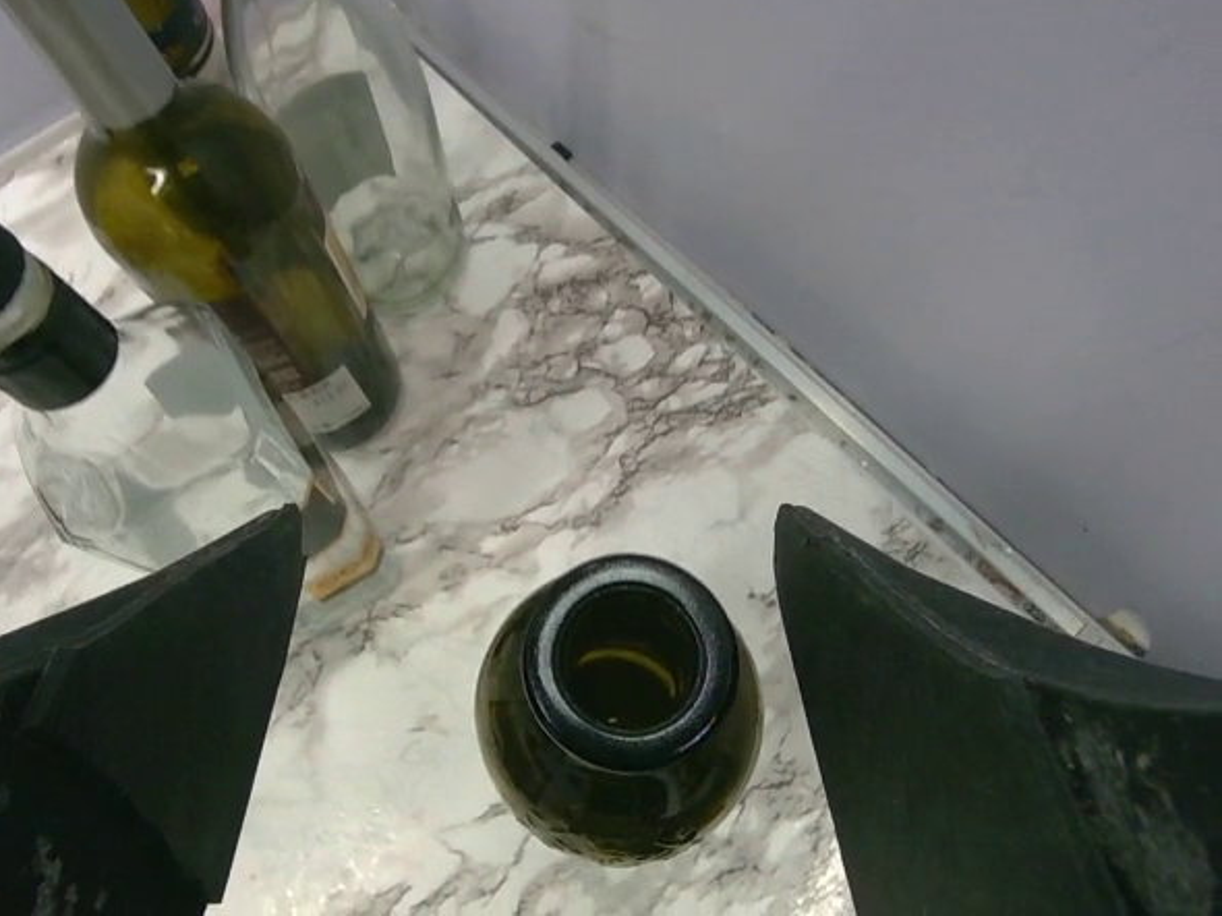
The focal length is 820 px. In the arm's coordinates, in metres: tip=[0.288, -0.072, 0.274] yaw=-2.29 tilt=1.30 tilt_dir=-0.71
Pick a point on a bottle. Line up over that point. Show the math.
Bottle: at (195, 195)
Spot straight below the gripper: (594, 695)
Error right in the image ≈ -0.117 m
Error up in the image ≈ 0.134 m
Image right, in the arm's axes = (cos(yaw), sin(yaw)) = (cos(-2.29), sin(-2.29)) = (-0.659, -0.752)
Image up, in the arm's axes = (-sin(yaw), cos(yaw)) = (0.752, -0.659)
Move = error right · image right + error up · image up = -0.117 · (-0.659, -0.752) + 0.134 · (0.752, -0.659) = (0.178, 0.000) m
Target = tip + move = (0.288, -0.072) + (0.178, 0.000) = (0.466, -0.072) m
Distance to move = √(0.178² + 0.000²) = 0.178 m
Already lined up (within 0.02 m)? 0.178 ≥ 0.02, so no
